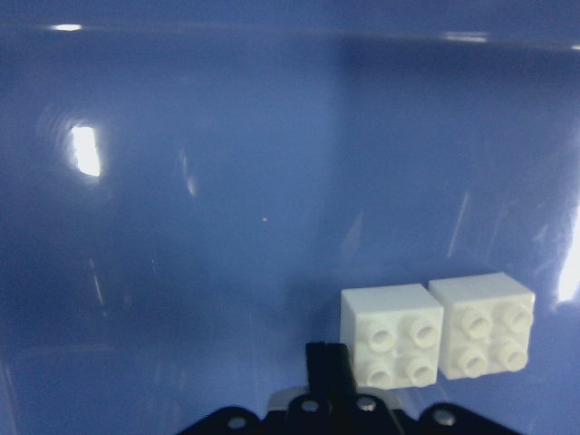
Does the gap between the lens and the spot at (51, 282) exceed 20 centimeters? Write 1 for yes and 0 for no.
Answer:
0
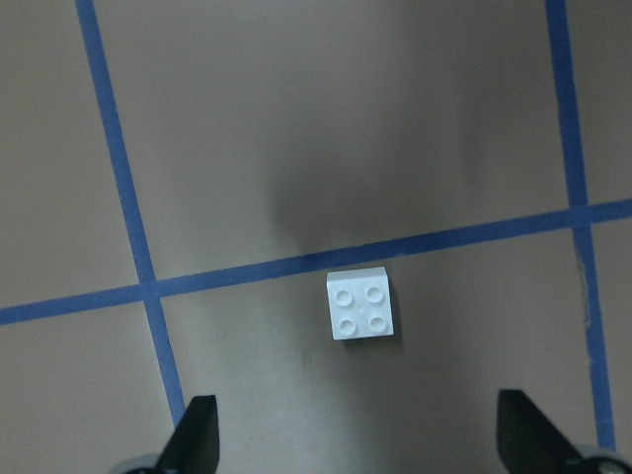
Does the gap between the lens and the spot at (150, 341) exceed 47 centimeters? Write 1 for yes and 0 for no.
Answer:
0
